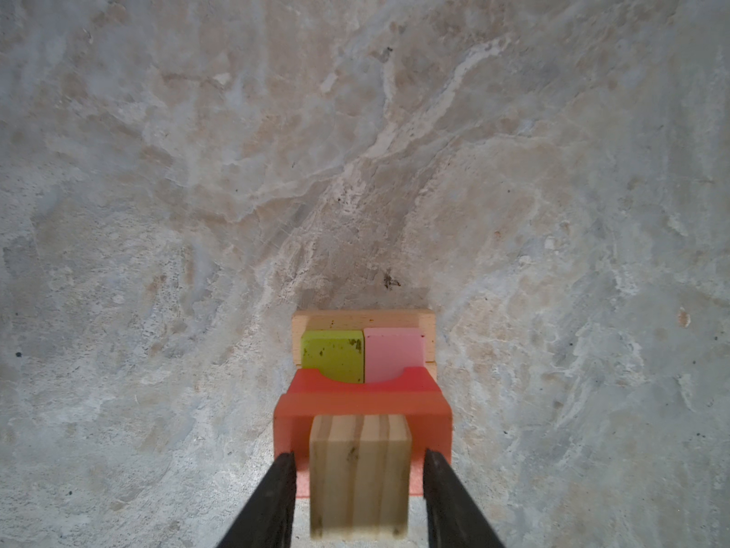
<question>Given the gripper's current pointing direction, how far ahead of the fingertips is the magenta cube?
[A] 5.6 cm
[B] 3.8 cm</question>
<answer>A</answer>
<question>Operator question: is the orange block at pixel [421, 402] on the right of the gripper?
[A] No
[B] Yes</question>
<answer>B</answer>
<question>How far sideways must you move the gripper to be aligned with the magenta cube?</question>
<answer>Right: 1.8 cm.</answer>
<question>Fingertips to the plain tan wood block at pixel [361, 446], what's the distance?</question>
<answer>1.4 cm.</answer>
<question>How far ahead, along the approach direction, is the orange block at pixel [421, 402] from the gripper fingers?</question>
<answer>2.0 cm.</answer>
